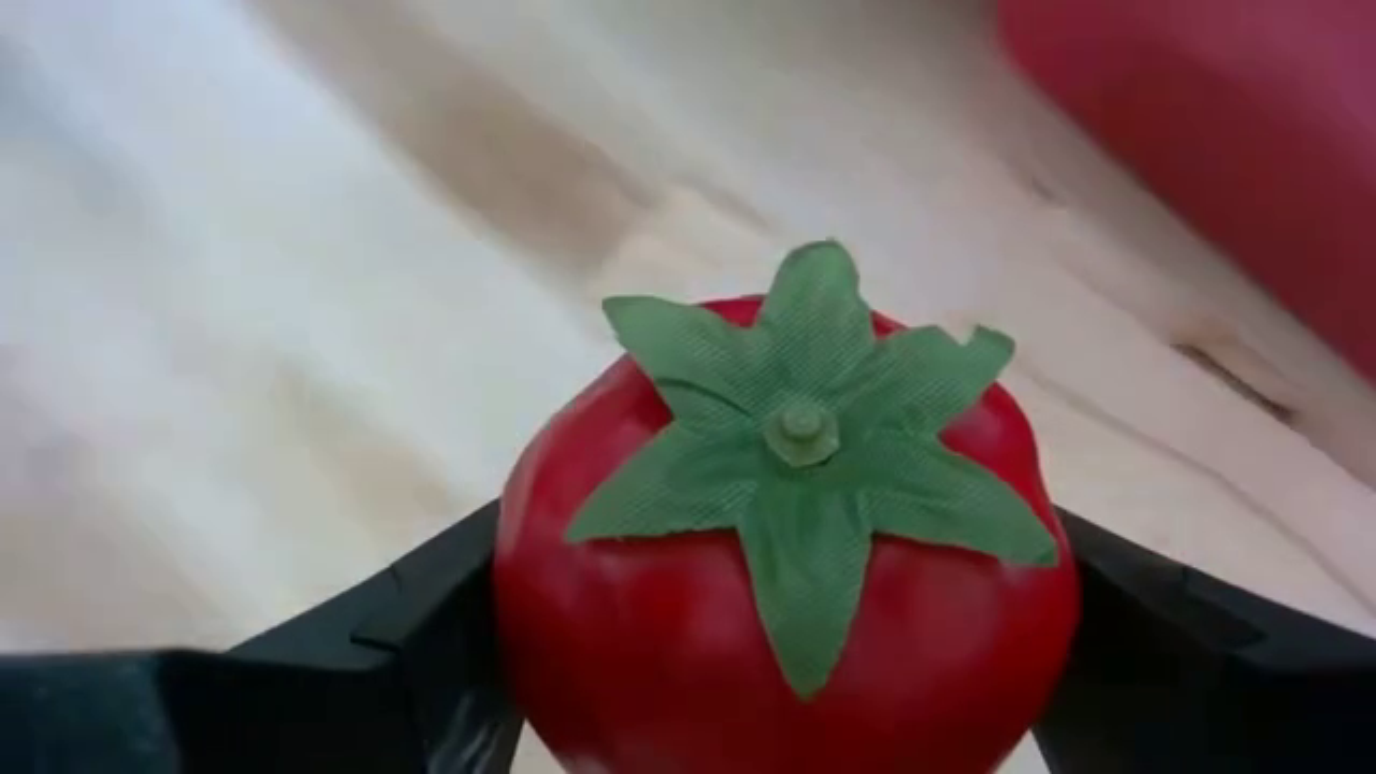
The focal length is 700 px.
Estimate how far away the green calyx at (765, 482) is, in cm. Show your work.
Actual size ≈ 3.7 cm
Endpoints: (569, 537), (937, 435)
Size in the image = √((937 − 569)² + (537 − 435)²) = 382 px
Distance = focal length × actual size ÷ size in the image = 700 × 3.7 ÷ 382 = 6.8 cm
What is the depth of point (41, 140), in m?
0.160
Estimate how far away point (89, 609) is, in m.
0.143
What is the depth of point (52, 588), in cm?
14.4
